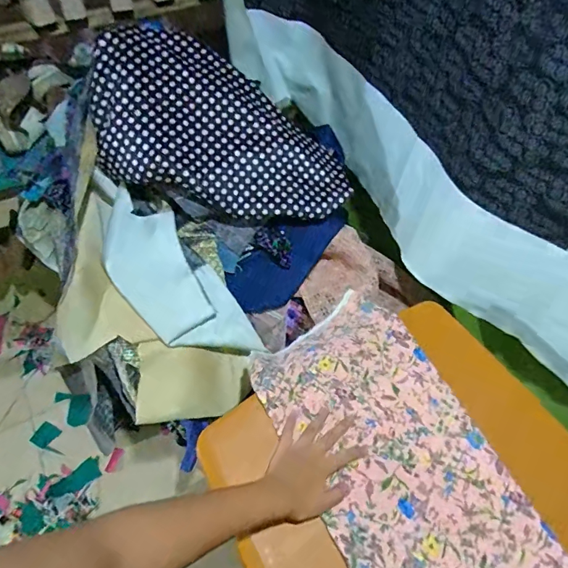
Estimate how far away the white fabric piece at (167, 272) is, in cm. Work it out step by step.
Edges: (118, 187), (237, 350)
Actual size ≈ 38.9 cm
Size in pixels = √((237 − 118)² + (350 − 187)²) = 202 px
Focal length ≈ 430 px
Depth = focal length × actual size ÷ size in pixels = 430 × 38.9 ÷ 202 = 82.8 cm
